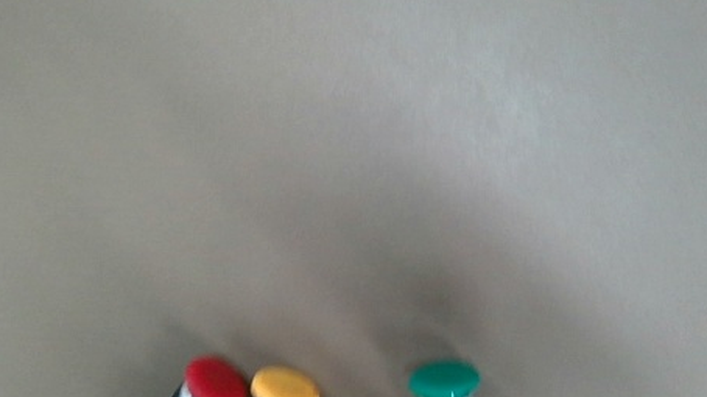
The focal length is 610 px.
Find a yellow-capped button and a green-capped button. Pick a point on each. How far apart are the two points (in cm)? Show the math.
Yellow-capped button: pixel (285, 391), depth ≈ 32.9 cm
Green-capped button: pixel (446, 382), depth ≈ 31.3 cm
Gap in the image plane ≈ 8.6 cm
Depth gap = 32.9 − 31.3 = 1.6 cm
Total distance = √(gap in the image plane² + depth gap²) = √(8.6² + 1.6²) = 8.7 cm
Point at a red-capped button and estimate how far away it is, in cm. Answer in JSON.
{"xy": [217, 383], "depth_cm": 33.0}
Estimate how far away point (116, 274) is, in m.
0.363
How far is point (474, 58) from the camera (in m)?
0.316
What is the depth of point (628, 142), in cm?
30.8
